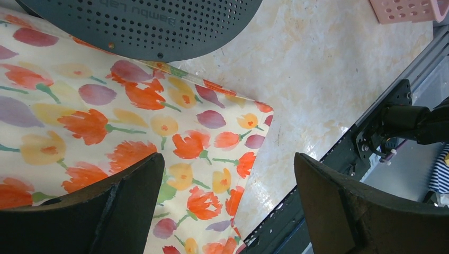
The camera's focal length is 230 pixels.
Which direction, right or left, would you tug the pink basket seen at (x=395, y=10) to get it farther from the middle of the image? right
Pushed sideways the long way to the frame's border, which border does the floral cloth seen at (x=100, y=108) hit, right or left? right
